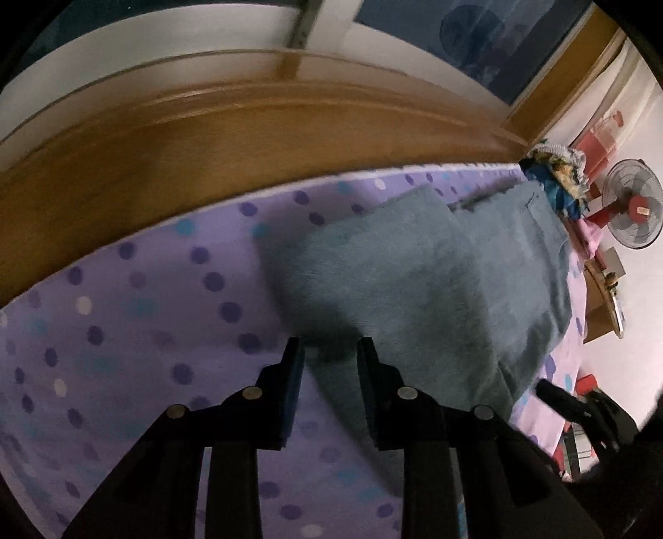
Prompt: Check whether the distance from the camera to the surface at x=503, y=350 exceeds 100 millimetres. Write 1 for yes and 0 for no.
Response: 1

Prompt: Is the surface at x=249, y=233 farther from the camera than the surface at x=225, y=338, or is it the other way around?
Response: The surface at x=249, y=233 sits farther back.

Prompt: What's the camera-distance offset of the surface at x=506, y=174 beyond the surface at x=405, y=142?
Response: Estimated 206 millimetres.

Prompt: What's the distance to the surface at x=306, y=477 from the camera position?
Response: It's roughly 119 millimetres from the lens.

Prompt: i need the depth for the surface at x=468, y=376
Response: About 181 millimetres from the camera.

